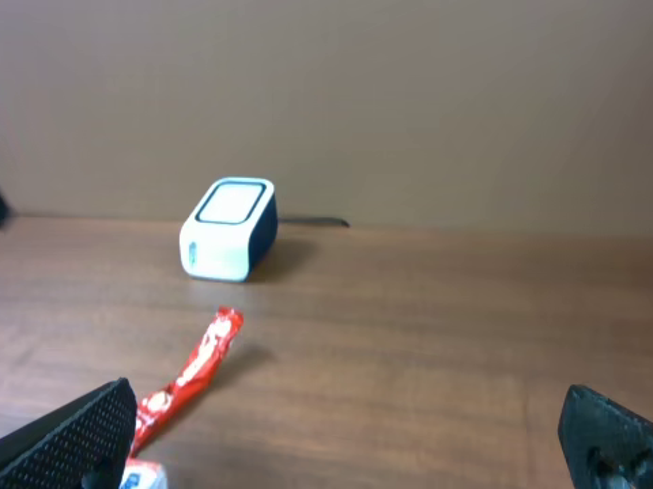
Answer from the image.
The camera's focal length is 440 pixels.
- Where would the red snack bar wrapper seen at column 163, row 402 be in the camera's coordinate system (x right, y down, z forward)? Give x, y, z in inches.
= (-5.4, 4.7, 12.9)
- x, y, z in inches of the white barcode scanner relative to the camera (x right, y down, z forward)?
= (-5.3, -0.7, 19.8)
